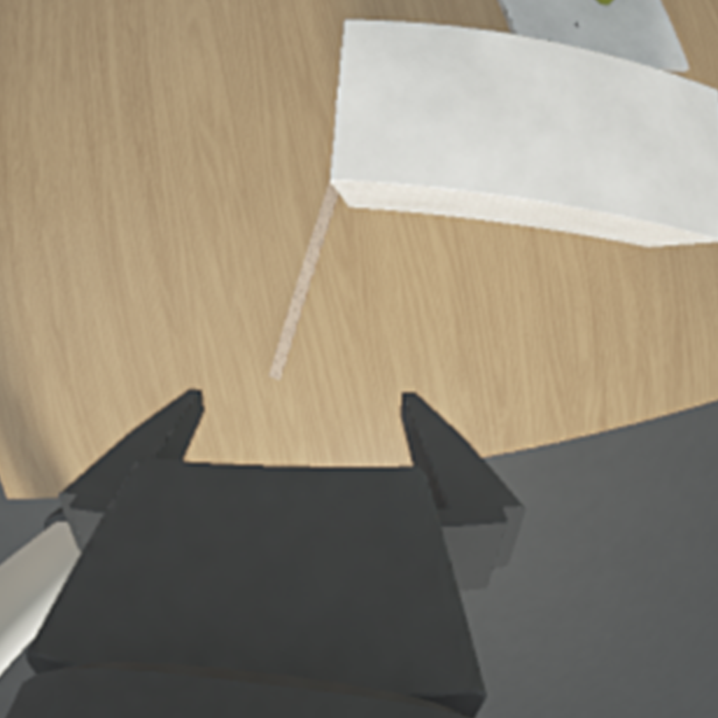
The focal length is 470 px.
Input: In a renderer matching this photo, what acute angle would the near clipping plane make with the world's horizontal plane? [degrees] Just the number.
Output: 11
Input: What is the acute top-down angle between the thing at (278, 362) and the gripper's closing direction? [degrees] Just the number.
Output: 73
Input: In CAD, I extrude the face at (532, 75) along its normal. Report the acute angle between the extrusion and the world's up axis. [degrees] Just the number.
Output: 0
